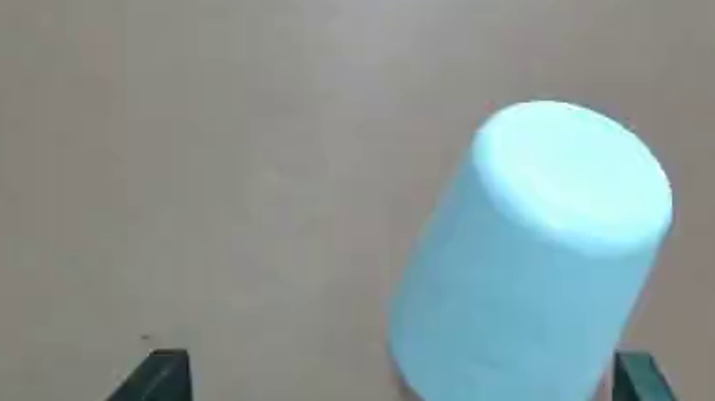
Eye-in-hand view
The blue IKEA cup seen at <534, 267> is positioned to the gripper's right.
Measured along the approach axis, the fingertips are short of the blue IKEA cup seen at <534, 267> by 3 cm.
